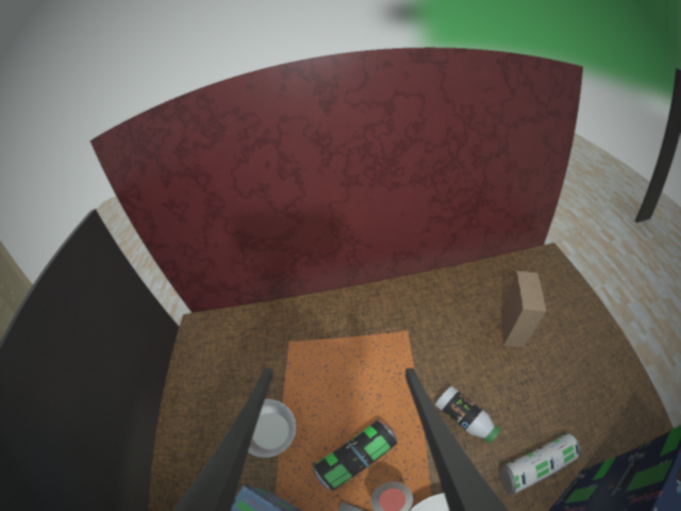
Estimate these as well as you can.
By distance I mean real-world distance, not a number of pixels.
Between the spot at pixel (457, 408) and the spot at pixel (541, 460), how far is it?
~6.7 in.
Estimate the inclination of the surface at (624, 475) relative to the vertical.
~0 degrees.
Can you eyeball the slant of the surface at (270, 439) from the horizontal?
~0 degrees.
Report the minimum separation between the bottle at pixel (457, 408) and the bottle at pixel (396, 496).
~5.3 in.
